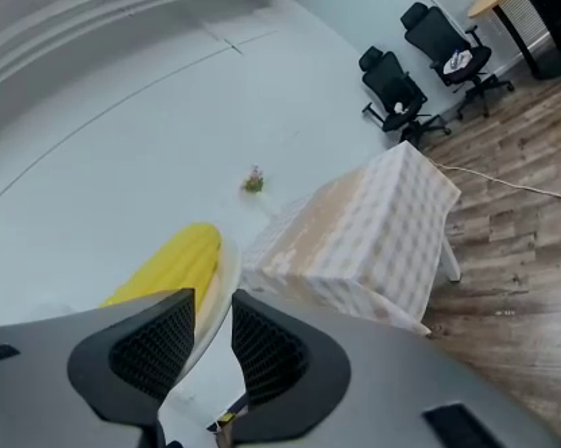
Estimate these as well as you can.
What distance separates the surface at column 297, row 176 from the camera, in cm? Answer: About 157.1cm.
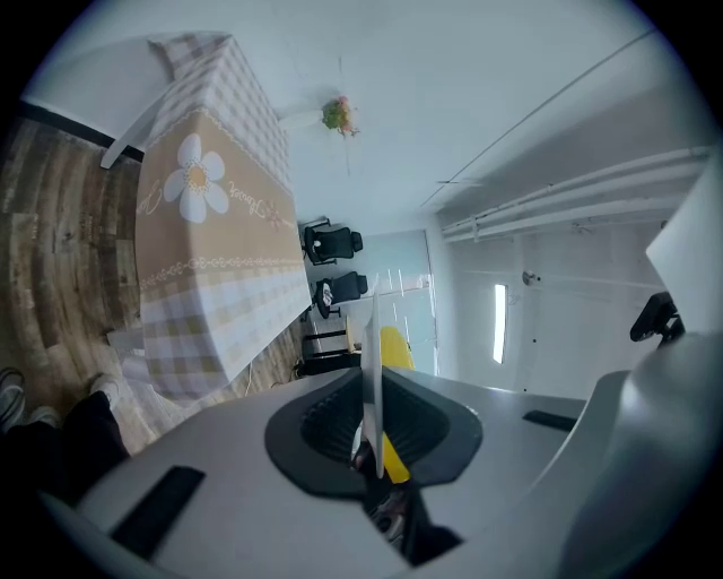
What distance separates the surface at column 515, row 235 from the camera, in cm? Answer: About 204.2cm.
